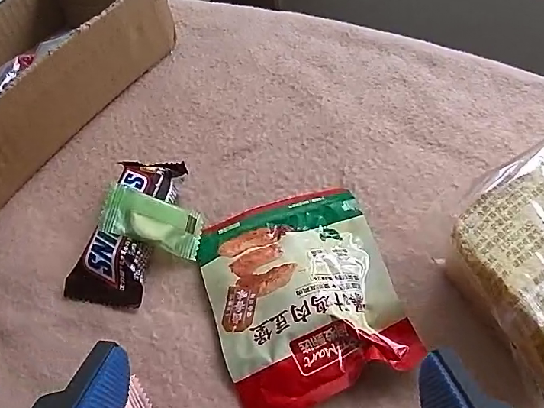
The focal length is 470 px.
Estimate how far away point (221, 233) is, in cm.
21.3
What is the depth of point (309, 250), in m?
0.19
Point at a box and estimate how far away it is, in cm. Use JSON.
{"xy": [117, 8], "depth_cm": 25.6}
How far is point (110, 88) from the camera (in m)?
0.29
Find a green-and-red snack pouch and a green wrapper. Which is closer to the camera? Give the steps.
Green-and-red snack pouch: pixel (304, 301), depth ≈ 17.3 cm
Green wrapper: pixel (146, 218), depth ≈ 20.2 cm
Comparison: 17.3 < 20.2
Closer to the camera: green-and-red snack pouch
